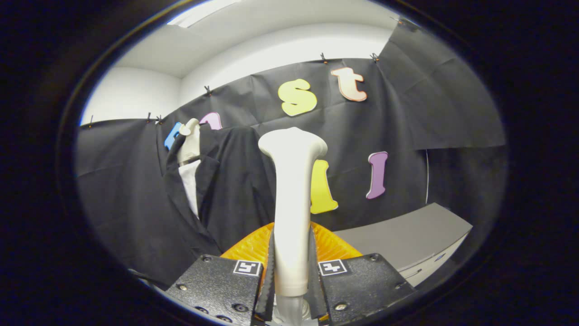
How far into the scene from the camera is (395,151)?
0.645m

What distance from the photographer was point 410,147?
0.611 m

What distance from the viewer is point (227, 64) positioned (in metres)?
0.769

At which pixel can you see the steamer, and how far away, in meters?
(291, 181), 0.130 meters

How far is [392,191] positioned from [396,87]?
27.03 inches

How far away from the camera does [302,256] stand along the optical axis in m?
0.093

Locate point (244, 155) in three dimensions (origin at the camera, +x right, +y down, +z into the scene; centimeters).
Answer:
(-10.5, -2.5, 30.3)

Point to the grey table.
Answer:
(407, 240)

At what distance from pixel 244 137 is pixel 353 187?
0.602 metres

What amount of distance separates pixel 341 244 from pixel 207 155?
1.058 feet

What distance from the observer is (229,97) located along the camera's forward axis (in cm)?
76.5

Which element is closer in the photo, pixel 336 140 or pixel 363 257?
pixel 363 257

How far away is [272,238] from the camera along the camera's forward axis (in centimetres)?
10.6

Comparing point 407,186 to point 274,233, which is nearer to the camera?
point 274,233

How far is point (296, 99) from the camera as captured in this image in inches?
27.57

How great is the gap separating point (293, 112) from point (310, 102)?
108 mm

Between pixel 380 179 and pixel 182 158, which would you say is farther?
pixel 380 179

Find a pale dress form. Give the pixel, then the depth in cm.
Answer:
(190, 140), 34.7 cm

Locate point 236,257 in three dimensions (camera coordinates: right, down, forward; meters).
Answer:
(-0.038, 0.072, 0.073)

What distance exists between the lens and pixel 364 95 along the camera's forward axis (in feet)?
2.053

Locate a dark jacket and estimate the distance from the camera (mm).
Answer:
(226,189), 291 mm
